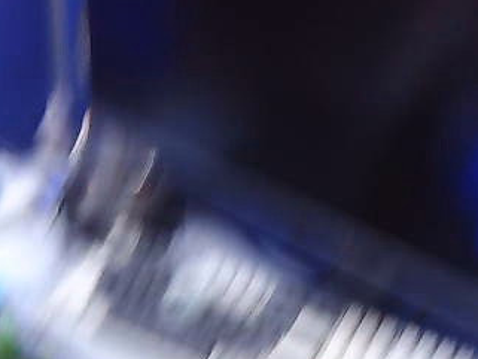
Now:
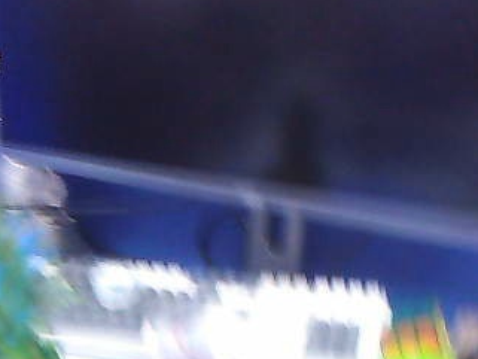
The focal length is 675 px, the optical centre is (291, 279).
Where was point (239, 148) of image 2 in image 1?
[329, 201]
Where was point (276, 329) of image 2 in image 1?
out of view
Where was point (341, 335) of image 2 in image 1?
out of view
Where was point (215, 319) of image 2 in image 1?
out of view
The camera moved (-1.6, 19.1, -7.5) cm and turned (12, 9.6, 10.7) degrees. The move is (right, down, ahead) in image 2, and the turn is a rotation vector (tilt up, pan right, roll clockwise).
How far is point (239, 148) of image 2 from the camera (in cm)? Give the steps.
In image 1: (329, 201)
Lens distortion: small
With the camera's turn undone = (329, 201) rotated by (-12, -9.6, -10.7) degrees = (214, 347)
Disparity in y = 347 - 148 = 199 px
Pixels from centre = 347 - 279 = 68 px
Depth = (focal length * move down - pixels from centre * move ahead) / disparity = (675 * 19.1 - 68 * (-7.5)) / 199 = (12892.5 - (-510)) / 199 = 13402.5 / 199 = 67.3 cm
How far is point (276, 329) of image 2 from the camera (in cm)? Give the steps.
In image 1: out of view, so can't triangulate
Estimated depth ≈ 70.1 cm
